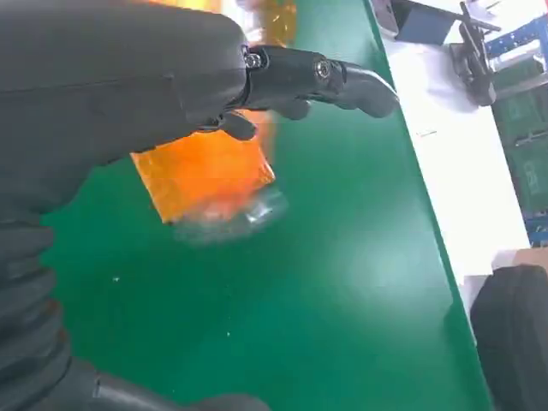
> Checking: how far is point (x=531, y=324) from my camera right now? A rough figure will do.
~22 in
> What is the distance between the camera and point (x=265, y=120)? A rough figure will do.
~15 in
> From the camera, how far is point (x=287, y=20)? A rough figure will do.
~17 in
> How far away from the viewer does point (x=269, y=16) sit? A rough figure will do.
~16 in
> How much is the distance from point (x=287, y=20) to point (x=269, y=16)? A rough figure will do.
~1 in
